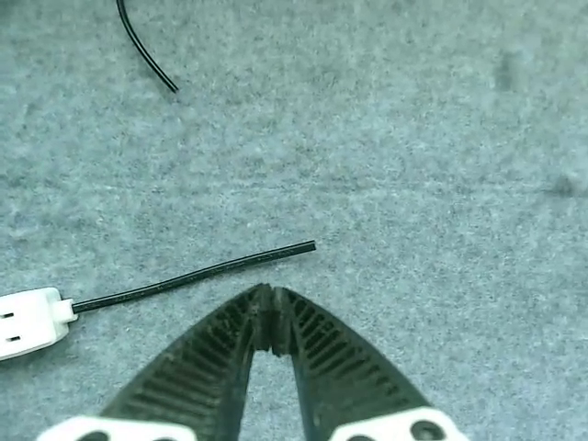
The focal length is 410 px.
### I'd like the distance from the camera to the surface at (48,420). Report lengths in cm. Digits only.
22.1

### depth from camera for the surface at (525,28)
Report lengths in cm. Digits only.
22.9

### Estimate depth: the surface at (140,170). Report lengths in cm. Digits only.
21.9

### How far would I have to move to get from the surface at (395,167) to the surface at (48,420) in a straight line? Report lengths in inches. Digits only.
9.1

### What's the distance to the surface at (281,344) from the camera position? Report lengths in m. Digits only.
0.116

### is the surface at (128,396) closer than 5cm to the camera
no

